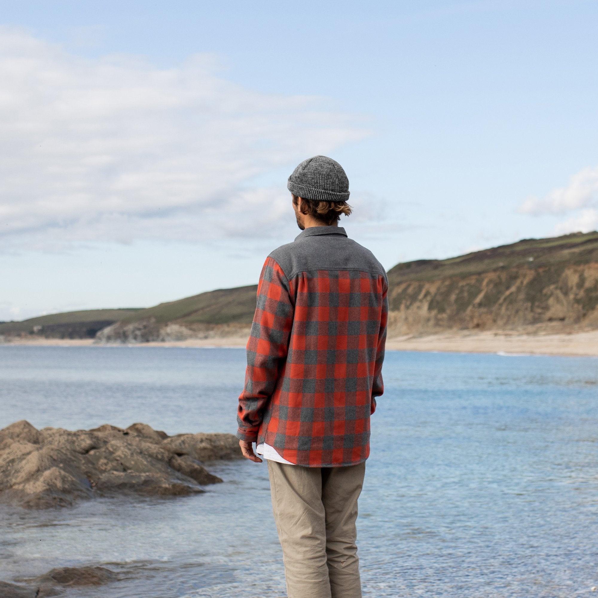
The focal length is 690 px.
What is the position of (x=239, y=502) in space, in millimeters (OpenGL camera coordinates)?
(-756, -2564, -8758)

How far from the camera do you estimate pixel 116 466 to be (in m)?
9.34

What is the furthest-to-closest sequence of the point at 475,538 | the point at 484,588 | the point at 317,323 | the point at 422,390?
the point at 422,390, the point at 475,538, the point at 484,588, the point at 317,323

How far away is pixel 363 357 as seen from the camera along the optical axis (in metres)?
3.28

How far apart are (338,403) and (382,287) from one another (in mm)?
605

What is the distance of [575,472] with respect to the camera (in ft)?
33.1

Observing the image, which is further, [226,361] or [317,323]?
[226,361]

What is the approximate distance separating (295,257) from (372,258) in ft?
1.35

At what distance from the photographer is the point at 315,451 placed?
3168mm

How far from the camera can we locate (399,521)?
7.52 metres

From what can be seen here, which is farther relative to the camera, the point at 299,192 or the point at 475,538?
the point at 475,538

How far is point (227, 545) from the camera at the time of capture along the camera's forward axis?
657 cm

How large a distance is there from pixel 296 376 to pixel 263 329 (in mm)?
263

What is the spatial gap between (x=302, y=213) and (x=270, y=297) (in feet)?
1.77

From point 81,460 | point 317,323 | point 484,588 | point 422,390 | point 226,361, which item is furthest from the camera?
point 226,361

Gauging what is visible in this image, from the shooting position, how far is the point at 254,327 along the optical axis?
3.16 meters

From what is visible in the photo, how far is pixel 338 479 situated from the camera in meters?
3.31

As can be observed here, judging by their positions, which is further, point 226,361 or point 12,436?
point 226,361

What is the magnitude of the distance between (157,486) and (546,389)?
21717 mm

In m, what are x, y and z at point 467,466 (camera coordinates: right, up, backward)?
(2.66, -2.64, -10.95)

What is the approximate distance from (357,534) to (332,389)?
4400 mm

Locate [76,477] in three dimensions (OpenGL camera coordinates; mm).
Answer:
(-2760, -2221, -8641)

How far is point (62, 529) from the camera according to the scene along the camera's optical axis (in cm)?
695
